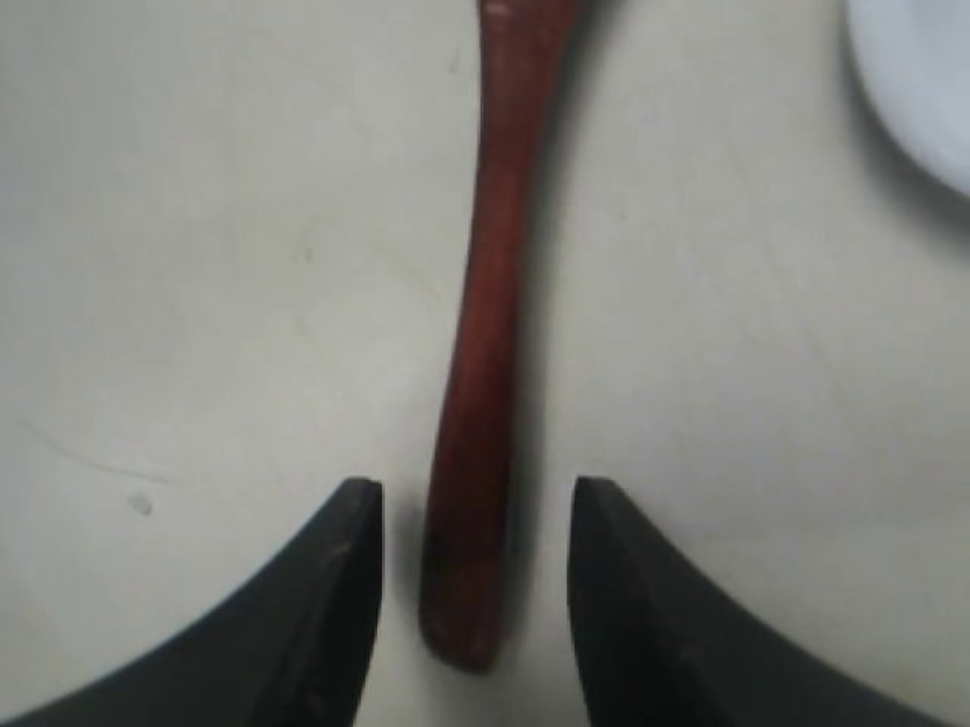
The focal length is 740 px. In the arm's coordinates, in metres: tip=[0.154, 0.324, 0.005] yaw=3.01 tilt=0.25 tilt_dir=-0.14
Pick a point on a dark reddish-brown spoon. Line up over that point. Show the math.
Dark reddish-brown spoon: pixel (523, 31)
Spot straight below the gripper: (485, 518)
Offset right in the image: about 0.003 m
Offset up in the image: about 0.075 m
Image right, in the arm's axes = (cos(yaw), sin(yaw)) = (cos(3.01), sin(3.01)) = (-0.991, 0.131)
Image up, in the arm's axes = (-sin(yaw), cos(yaw)) = (-0.131, -0.991)
Move = offset right * image right + offset up * image up = 0.003 * (-0.991, 0.131) + 0.075 * (-0.131, -0.991) = (-0.013, -0.074) m
New position = tip + move = (0.154, 0.324) + (-0.013, -0.074) = (0.141, 0.250) m
Length of the move = sqrt((-0.013)^2 + (-0.074)^2) = 0.075 m
Lined up already (within 0.02 m)? 0.075 >= 0.02, so no
